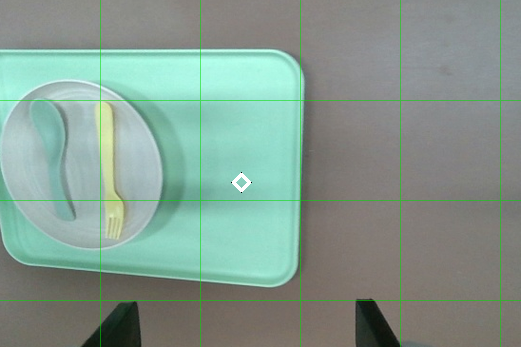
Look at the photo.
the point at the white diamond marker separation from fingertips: 26 centimeters
